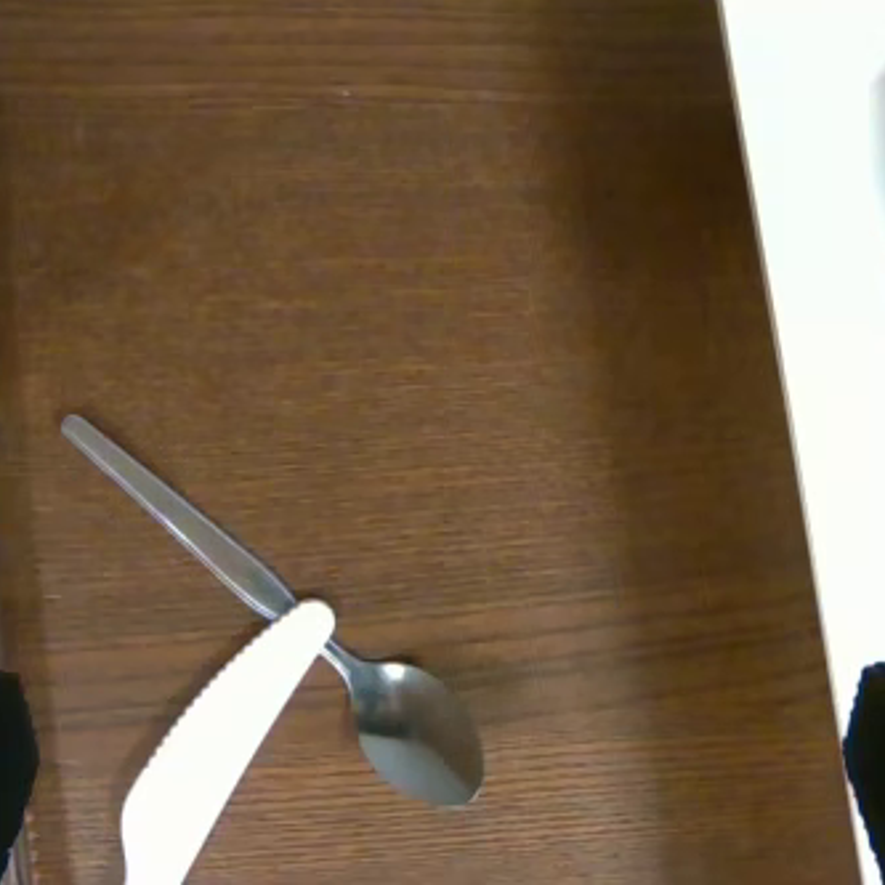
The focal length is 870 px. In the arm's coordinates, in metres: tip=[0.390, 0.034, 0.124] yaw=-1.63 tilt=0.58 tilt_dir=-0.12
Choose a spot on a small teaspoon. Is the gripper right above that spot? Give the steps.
Small teaspoon: at (418, 732)
Where the gripper would land: (423, 597)
Gap right in the picture ≈ -0.001 m
Gap up in the picture ≈ -0.033 m
Picture right, in the arm's axes = (cos(yaw), sin(yaw)) = (cos(-1.63), sin(-1.63)) = (-0.059, -0.998)
Picture up, in the arm's axes = (-sin(yaw), cos(yaw)) = (0.998, -0.059)
Move = gap right · picture right + gap up · picture up = -0.001 · (-0.059, -0.998) + (-0.033) · (0.998, -0.059) = (-0.033, 0.003) m
Goal = tip + move = (0.390, 0.034) + (-0.033, 0.003) = (0.357, 0.037) m
Distance to move = √((-0.033)² + 0.003²) = 0.033 m
Lined up (within 0.02 m)? 0.033 ≥ 0.02, so no
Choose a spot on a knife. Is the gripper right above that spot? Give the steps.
Knife: at (219, 753)
Where the gripper would land: (423, 597)
Gap right in the picture ≈ -0.051 m
Gap up in the picture ≈ -0.039 m
Picture right, in the arm's axes = (cos(yaw), sin(yaw)) = (cos(-1.63), sin(-1.63)) = (-0.059, -0.998)
Picture up, in the arm's axes = (-sin(yaw), cos(yaw)) = (0.998, -0.059)
Move = gap right · picture right + gap up · picture up = -0.051 · (-0.059, -0.998) + (-0.039) · (0.998, -0.059) = (-0.036, 0.053) m
Goal = tip + move = (0.390, 0.034) + (-0.036, 0.053) = (0.354, 0.087) m
Distance to move = √((-0.036)² + 0.053²) = 0.064 m
Lined up (within 0.02 m)? 0.064 ≥ 0.02, so no
